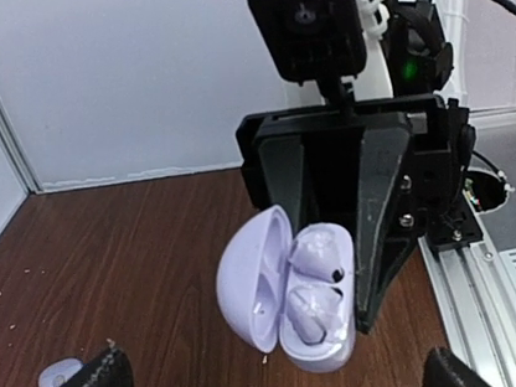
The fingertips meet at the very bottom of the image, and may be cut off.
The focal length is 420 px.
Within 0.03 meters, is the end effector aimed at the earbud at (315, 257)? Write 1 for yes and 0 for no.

1

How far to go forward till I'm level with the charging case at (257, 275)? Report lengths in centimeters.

3 centimeters.

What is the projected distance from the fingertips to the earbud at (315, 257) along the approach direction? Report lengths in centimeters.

Looks like 4 centimeters.

